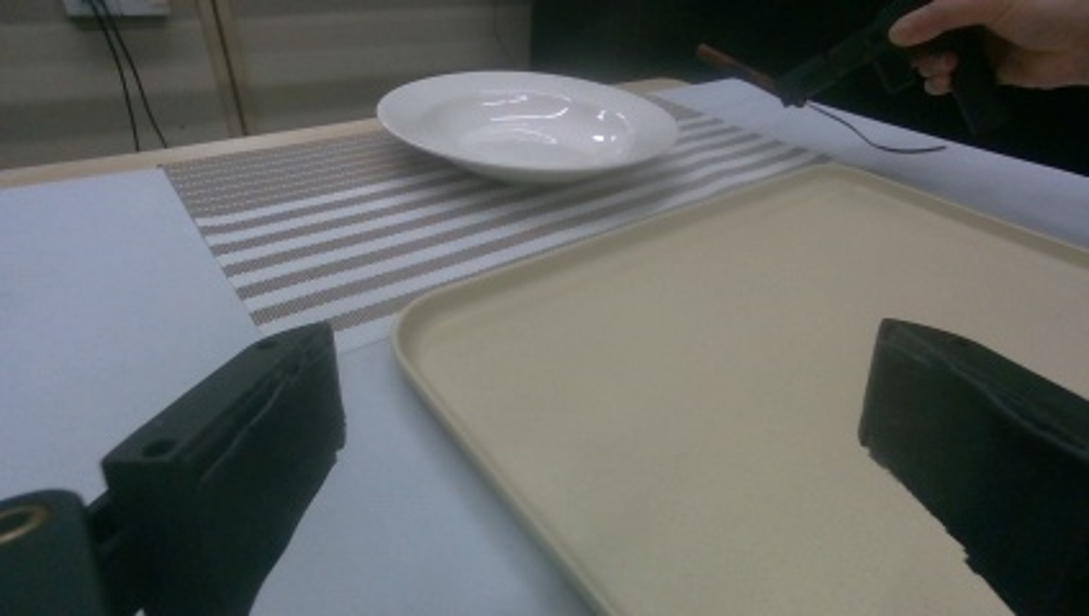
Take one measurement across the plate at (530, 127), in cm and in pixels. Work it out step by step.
True size ≈ 20.0 cm
Opposite edges: (386, 127), (676, 127)
Size in pixels = 676 − 386 = 290 px
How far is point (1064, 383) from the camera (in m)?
0.244
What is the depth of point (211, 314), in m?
0.242
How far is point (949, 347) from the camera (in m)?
0.074
